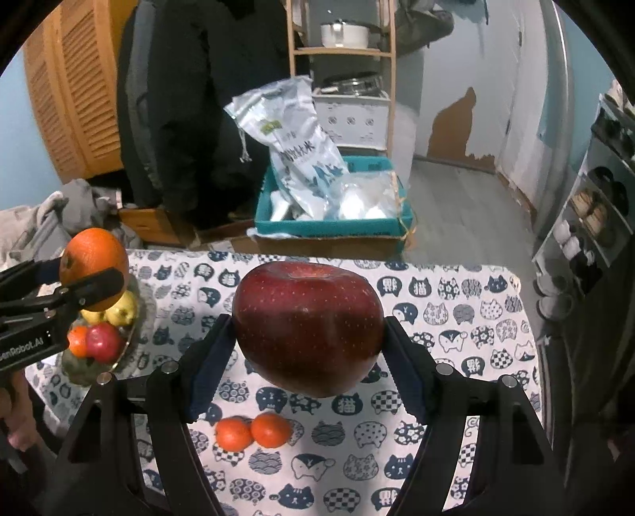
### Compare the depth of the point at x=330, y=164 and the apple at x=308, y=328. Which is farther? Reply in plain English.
The farther one is the point at x=330, y=164.

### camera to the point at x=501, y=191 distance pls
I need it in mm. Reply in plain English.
I'd estimate 1203 millimeters.

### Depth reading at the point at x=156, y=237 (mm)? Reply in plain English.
The point at x=156, y=237 sits about 940 millimeters away.

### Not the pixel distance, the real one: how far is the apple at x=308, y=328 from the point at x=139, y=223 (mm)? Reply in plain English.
roughly 1114 millimeters

